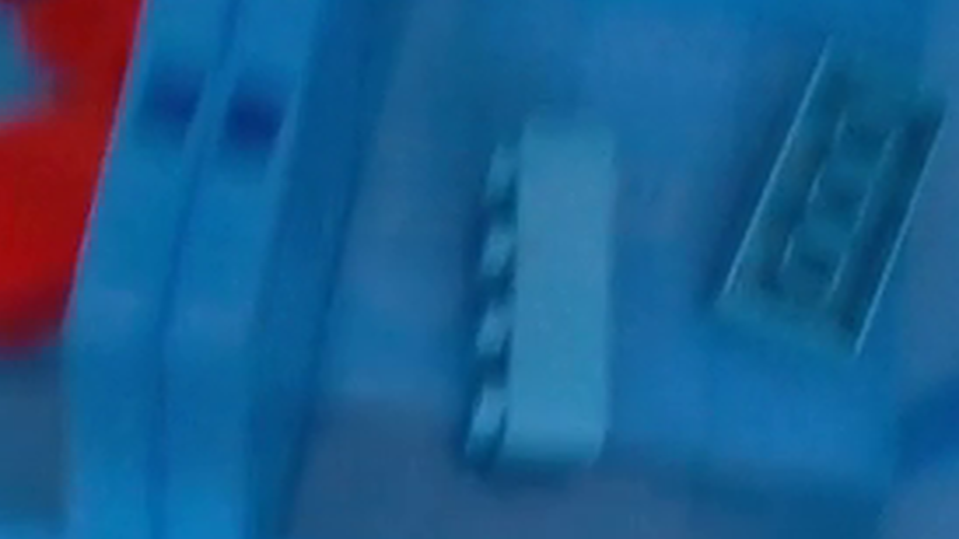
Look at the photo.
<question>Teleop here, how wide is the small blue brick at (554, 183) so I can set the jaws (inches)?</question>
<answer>1 in.</answer>
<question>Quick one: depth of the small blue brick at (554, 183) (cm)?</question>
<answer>27 cm.</answer>
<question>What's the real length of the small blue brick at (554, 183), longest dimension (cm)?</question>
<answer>7 cm.</answer>
